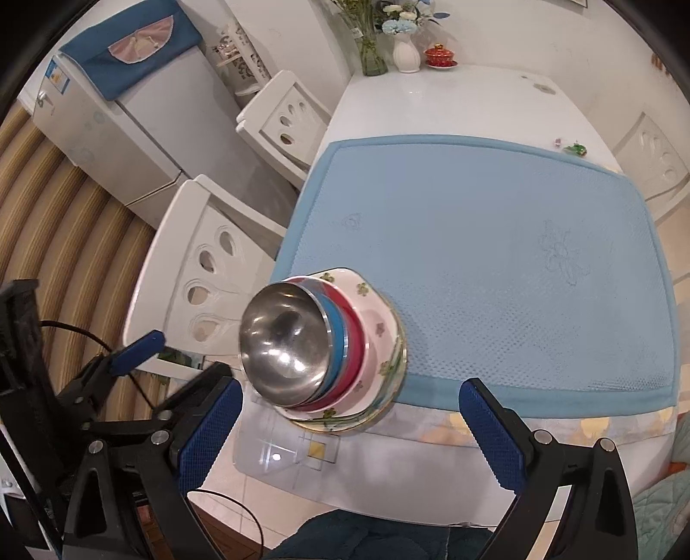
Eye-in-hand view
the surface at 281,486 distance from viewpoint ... 313 mm.
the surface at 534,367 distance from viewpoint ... 268 mm.
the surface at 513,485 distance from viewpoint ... 61 mm.
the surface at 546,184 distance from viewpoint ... 343 mm.
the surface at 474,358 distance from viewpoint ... 298 mm.
